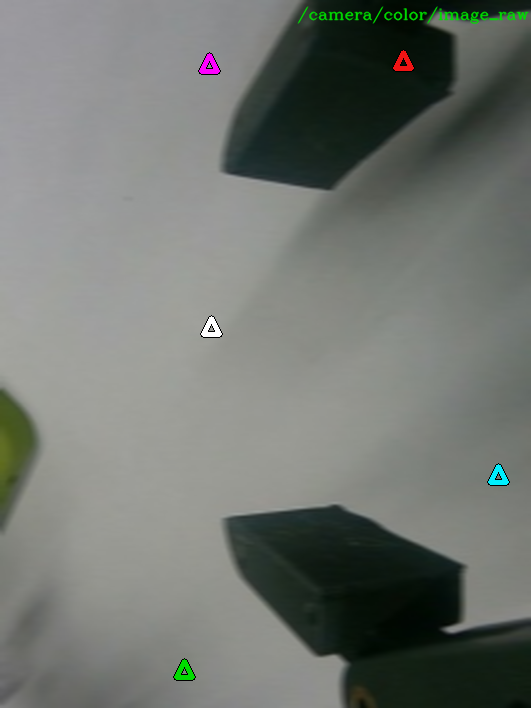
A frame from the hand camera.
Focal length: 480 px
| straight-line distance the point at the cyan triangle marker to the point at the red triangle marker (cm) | 10.5 |
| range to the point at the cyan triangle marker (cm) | 13.0 |
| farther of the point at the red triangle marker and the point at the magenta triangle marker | point at the magenta triangle marker |
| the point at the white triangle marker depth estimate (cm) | 15.5 |
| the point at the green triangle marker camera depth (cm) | 22.1 |
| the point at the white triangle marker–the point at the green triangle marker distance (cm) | 17.4 |
